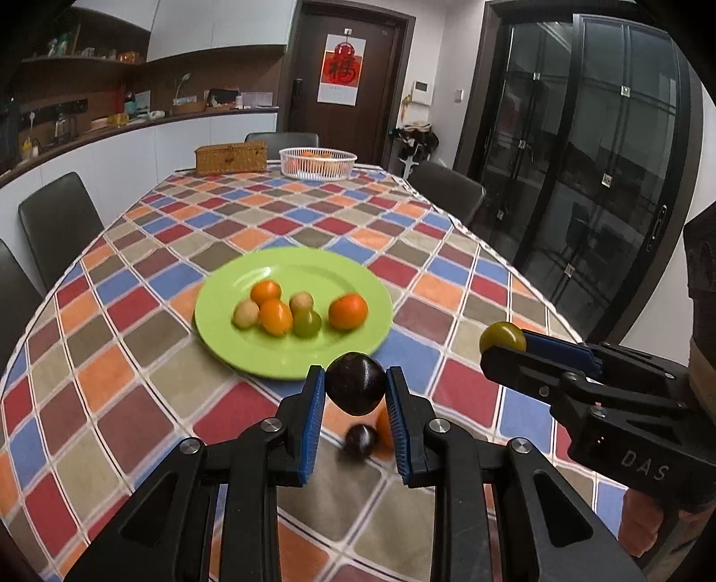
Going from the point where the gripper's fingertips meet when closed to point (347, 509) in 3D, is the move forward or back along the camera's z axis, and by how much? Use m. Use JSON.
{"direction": "forward", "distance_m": 0.024}

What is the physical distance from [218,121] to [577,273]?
231.6cm

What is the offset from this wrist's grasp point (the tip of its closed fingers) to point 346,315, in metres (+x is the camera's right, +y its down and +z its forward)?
(-0.009, -0.024, 0.141)

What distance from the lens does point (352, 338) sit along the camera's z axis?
27.1 cm

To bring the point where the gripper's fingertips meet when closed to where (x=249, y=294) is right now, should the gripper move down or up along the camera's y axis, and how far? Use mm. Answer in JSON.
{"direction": "up", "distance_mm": 46}

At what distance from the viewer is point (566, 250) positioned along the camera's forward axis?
1.071m

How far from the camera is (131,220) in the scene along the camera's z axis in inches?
18.41

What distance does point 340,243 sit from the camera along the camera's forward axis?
456 mm

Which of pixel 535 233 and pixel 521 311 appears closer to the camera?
pixel 521 311

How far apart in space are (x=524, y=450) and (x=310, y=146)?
4.490 ft

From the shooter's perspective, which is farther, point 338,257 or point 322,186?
point 322,186

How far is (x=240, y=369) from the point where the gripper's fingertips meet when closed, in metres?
0.129

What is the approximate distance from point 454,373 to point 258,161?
889 millimetres

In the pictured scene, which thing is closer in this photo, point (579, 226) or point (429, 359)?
point (429, 359)

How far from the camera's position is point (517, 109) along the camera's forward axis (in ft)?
3.887

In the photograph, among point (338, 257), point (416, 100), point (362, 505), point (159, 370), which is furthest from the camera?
point (416, 100)

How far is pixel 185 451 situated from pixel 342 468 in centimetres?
14.9

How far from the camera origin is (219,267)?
14.09 inches

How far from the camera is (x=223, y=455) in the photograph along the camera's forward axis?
0.066 metres

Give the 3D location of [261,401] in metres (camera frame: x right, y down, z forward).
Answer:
(-0.079, 0.082, 0.214)

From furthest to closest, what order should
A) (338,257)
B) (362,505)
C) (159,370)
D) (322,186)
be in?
(322,186), (338,257), (159,370), (362,505)

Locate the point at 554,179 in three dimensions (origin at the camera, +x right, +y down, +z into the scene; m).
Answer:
(1.043, -0.652, 1.050)

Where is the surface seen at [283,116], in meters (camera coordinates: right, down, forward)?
(-0.562, -1.476, 1.741)

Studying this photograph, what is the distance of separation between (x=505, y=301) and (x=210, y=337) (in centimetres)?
41.4

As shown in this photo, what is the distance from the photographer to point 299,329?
10.47 inches

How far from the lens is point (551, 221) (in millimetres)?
1145

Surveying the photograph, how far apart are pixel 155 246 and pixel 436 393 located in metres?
0.489
